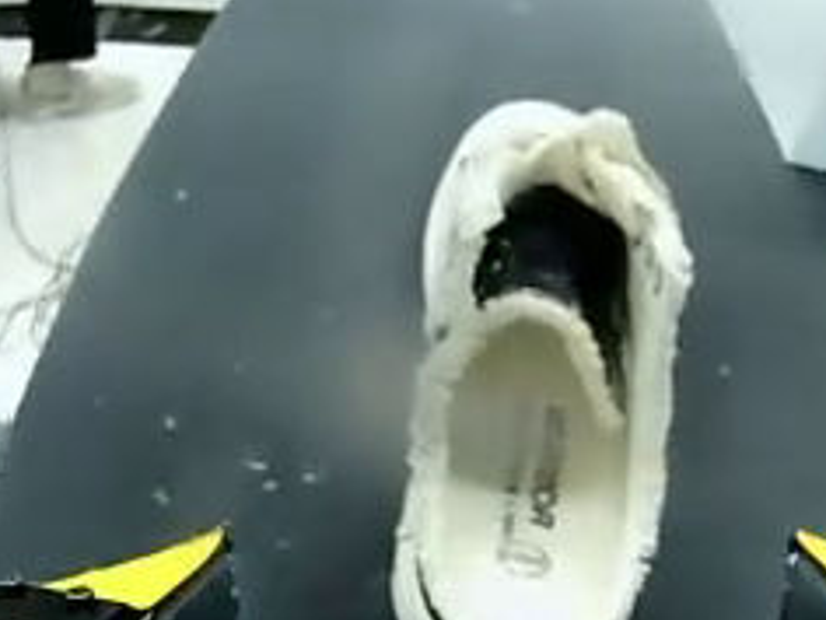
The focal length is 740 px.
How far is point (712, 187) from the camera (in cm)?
42.0
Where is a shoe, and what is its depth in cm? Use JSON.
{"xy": [558, 267], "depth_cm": 24.8}
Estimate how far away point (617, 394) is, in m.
0.244
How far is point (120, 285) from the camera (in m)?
0.286
